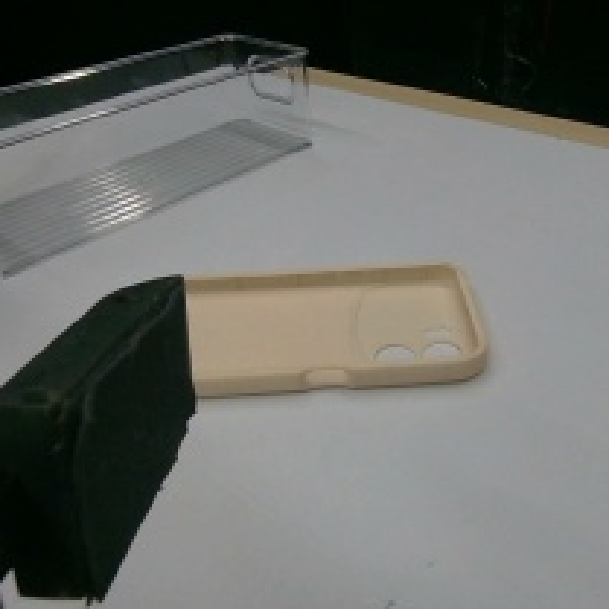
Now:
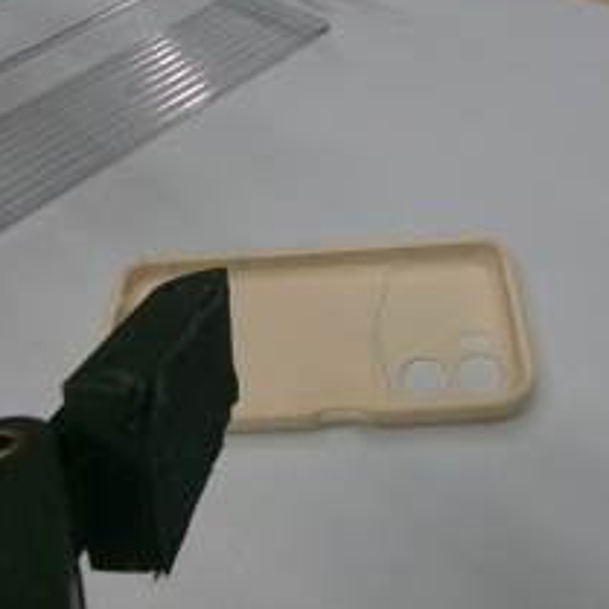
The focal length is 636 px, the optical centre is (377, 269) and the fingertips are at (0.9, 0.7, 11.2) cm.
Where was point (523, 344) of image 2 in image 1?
[477, 329]
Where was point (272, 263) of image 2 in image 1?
[263, 284]
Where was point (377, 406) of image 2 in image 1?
[355, 366]
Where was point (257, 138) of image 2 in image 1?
[250, 210]
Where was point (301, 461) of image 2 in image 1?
[291, 414]
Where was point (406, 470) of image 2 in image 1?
[381, 417]
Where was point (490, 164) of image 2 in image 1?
[447, 224]
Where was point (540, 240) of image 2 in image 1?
[490, 270]
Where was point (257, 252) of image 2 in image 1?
[251, 273]
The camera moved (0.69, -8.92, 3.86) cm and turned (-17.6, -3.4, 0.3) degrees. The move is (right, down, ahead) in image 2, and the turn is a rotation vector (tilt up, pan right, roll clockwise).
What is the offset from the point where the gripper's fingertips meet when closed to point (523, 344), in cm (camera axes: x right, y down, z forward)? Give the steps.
In image 1: (477, 329)
Lens distortion: small
With the camera's turn undone = (477, 329) rotated by (17.6, 3.4, -0.3) degrees = (518, 130)
Shift in y = 130 - 344 = -214 px
Pixels from centre = 130 - 269 = -139 px
Depth = (focal length * move down - pixels from centre * move ahead) / shift = (636 * (-8.92) - (-139) * 3.86) / (-214) = (-5673.12 - (-536.54)) / (-214) = -5136.58 / (-214) = 24.0 cm
Right of the camera = (x - centre x) * depth / focal length = (523 - 377) * 24.0 / 636 = 5.5 cm
Down from the camera = (y - centre y) * depth / focal length = (344 - 269) * 24.0 / 636 = 2.8 cm
From the fingertips = (right, down, depth) - fingertips = (5.5, 2.8, 24.0) - (0.9, 0.7, 11.2) = (4.6, 2.1, 12.8) cm
Would the fingertips close on that exact spot? no
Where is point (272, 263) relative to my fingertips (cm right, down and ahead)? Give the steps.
In image 1: (263, 284)
Lens distortion: small
With the camera's turn undone = (263, 284) rotated by (17.6, 3.4, -0.3) degrees = (298, 85)
Shift in y = 85 - 263 = -178 px
Pixels from centre = 85 - 269 = -184 px
Depth = (focal length * move down - pixels from centre * move ahead) / shift = (636 * (-8.92) - (-184) * 3.86) / (-178) = (-5673.12 - (-710.24)) / (-178) = -4962.88 / (-178) = 27.9 cm
Right of the camera = (x - centre x) * depth / focal length = (272 - 377) * 27.9 / 636 = -4.6 cm
Down from the camera = (y - centre y) * depth / focal length = (263 - 269) * 27.9 / 636 = -0.3 cm
From the fingertips = (right, down, depth) - fingertips = (-4.6, -0.3, 27.9) - (0.9, 0.7, 11.2) = (-5.5, -1.0, 16.7) cm
Would the fingertips close on that exact spot? no
